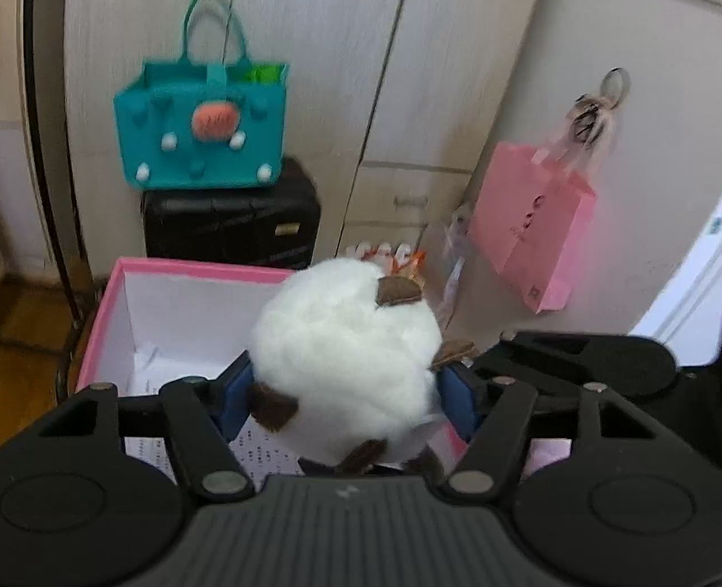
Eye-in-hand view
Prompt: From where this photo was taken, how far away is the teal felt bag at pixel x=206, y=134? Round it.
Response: Roughly 25 inches.

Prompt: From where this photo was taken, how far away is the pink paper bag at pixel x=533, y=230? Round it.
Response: Roughly 32 inches.

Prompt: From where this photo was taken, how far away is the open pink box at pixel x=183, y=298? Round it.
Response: Roughly 11 inches.

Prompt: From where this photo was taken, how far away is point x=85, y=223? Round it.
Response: Roughly 35 inches.

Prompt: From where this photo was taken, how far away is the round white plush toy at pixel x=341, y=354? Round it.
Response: Roughly 5 inches.

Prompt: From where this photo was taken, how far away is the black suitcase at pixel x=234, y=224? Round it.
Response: Roughly 30 inches.

